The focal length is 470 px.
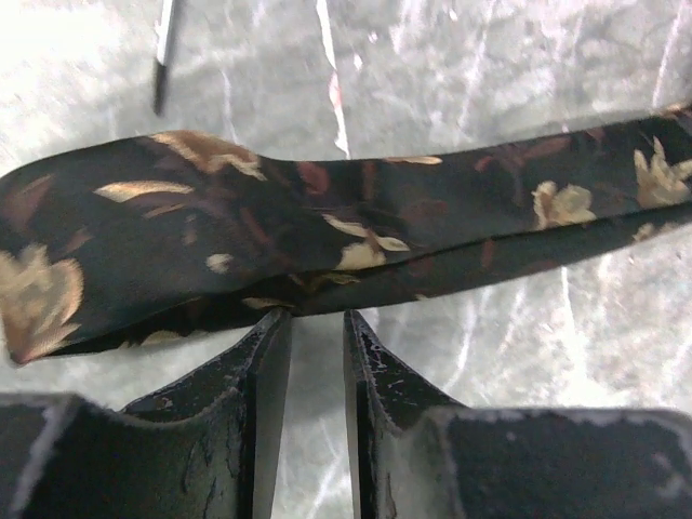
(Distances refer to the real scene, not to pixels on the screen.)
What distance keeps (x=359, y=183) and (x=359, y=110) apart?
24 mm

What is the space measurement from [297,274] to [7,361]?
0.088 meters

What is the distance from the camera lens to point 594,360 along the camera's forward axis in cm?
19.3

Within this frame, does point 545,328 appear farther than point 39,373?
Yes

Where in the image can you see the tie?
[331,216]

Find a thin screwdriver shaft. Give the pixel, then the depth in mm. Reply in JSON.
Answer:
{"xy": [163, 60], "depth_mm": 130}

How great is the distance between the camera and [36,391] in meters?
0.139

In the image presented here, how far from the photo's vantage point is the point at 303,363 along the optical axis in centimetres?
15.7

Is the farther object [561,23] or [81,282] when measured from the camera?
[561,23]

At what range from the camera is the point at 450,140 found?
15.9 centimetres

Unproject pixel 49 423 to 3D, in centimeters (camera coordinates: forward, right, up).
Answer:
(3.2, -2.1, -1.2)

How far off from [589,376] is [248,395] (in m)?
0.163

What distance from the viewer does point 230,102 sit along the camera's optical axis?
137mm

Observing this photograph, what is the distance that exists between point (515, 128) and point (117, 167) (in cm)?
13.0

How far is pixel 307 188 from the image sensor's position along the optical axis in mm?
142

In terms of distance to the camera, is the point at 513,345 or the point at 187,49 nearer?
the point at 187,49

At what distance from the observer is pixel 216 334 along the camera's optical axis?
14.7 centimetres

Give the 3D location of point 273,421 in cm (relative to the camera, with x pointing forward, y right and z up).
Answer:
(11.7, -1.9, -4.1)

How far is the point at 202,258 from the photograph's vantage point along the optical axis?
127 millimetres
